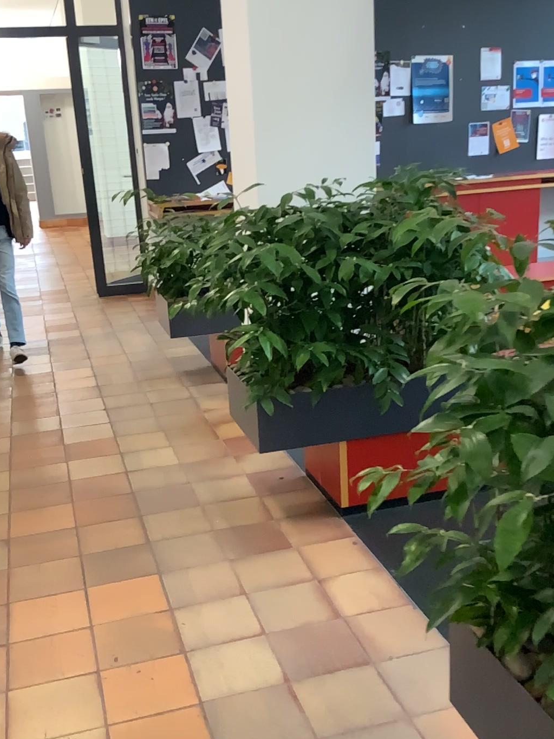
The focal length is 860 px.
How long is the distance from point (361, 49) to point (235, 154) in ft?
2.44

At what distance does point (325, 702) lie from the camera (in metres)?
2.28

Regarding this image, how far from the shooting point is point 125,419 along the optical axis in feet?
15.1

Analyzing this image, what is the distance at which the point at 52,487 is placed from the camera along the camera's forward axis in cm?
378

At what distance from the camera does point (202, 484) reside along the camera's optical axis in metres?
3.74

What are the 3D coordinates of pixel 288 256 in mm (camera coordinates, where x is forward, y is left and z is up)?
(3068, -41, 400)

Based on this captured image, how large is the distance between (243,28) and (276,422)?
1.77m

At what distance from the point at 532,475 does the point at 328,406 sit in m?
2.14

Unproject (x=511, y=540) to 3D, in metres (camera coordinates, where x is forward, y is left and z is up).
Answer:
(1.11, -0.30, -0.22)

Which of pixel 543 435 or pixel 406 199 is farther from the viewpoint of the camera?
pixel 406 199

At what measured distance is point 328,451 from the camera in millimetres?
3381

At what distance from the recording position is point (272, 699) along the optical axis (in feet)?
7.59

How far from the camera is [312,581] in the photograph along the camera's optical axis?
2.91m

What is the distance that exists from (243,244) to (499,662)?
1978 mm

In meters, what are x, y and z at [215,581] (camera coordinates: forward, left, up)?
(2.94, 0.21, -0.72)

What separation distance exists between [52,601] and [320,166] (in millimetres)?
2280

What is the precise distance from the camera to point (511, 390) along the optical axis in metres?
1.31

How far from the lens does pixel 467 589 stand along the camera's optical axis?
158cm

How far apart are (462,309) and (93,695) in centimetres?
161
